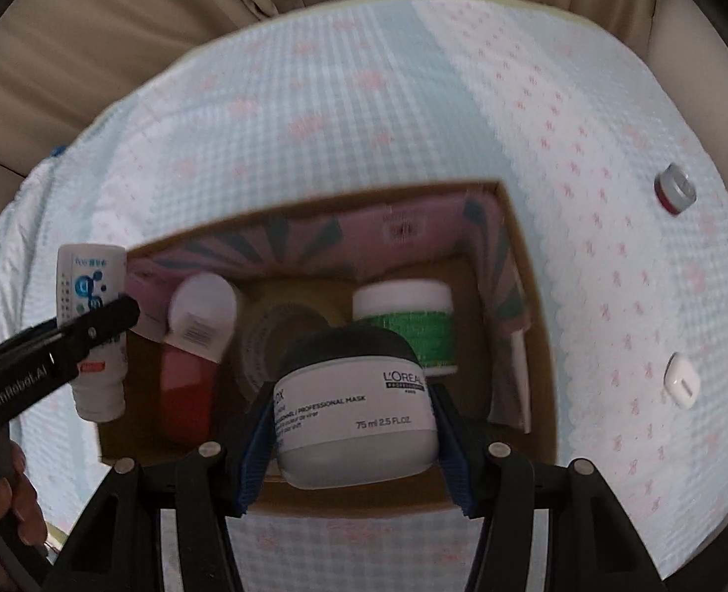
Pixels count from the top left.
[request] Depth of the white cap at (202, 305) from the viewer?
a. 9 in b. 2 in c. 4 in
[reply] a. 9 in
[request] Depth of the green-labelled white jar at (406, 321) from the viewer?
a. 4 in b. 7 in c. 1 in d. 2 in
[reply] b. 7 in
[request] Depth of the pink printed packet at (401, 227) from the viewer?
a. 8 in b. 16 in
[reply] a. 8 in
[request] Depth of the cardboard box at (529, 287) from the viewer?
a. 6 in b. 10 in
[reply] a. 6 in
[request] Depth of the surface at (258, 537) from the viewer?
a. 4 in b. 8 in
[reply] b. 8 in
